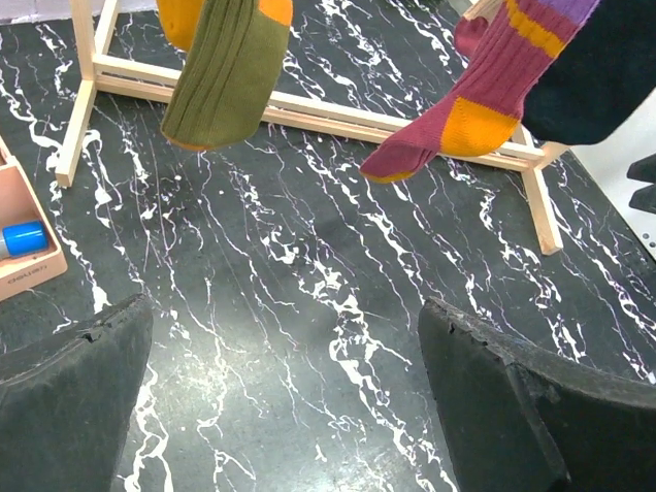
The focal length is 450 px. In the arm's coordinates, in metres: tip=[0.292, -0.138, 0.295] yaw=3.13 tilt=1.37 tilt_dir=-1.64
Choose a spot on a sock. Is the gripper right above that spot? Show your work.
Sock: at (230, 73)
Spot straight below the gripper: (195, 412)
Offset right in the image: about -0.016 m, after correcting for the viewing angle (in raw pixels, the point is right of the landing spot)
Offset up in the image: about 0.205 m
Image right, in the arm's axes = (cos(yaw), sin(yaw)) = (cos(3.13), sin(3.13)) = (-1.000, 0.012)
Image up, in the arm's axes = (-sin(yaw), cos(yaw)) = (-0.012, -1.000)
Move = offset right * image right + offset up * image up = -0.016 * (-1.000, 0.012) + 0.205 * (-0.012, -1.000) = (0.014, -0.205) m
Goal = tip + move = (0.292, -0.138) + (0.014, -0.205) = (0.306, -0.343) m
Distance to move = sqrt(0.014^2 + (-0.205)^2) = 0.205 m
Lined up (within 0.02 m)? 0.205 >= 0.02, so no
